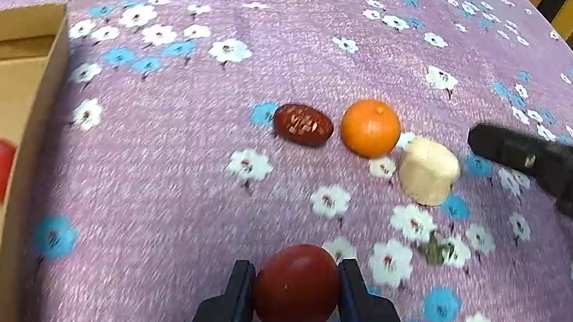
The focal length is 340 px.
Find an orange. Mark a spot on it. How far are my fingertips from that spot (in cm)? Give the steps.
Where the fingertips would meet: pixel (293, 270), depth: about 13.1 cm
Orange: pixel (370, 128), depth: about 17.6 cm
Forward = object depth - fingertip depth = 17.6 - 13.1 = 4.5 cm
Right of the fingertips: about 4.0 cm
Down from the fingertips: about -6.2 cm
Distance = sqrt(forward^2 + right^2 + down^2) = sqrt(4.5^2 + 4.0^2 + (-6.2)^2) = 8.6 cm
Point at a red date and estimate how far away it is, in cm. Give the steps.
Location: (304, 125)
Opposite edges: (274, 114), (331, 135)
Size in the image = sqrt((331 - 274)^2 + (135 - 114)^2) = 61 px
Real size: about 3.2 cm
Distance = focal length * real size / size in the image = 340 * 3.2 / 61 = 17.8 cm
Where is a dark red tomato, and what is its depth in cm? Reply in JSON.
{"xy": [296, 290], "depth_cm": 10.3}
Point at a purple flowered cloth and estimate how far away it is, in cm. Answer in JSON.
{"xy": [212, 84], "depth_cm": 19.5}
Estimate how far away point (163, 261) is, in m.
0.134
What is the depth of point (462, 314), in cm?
14.9
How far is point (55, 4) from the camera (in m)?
0.154
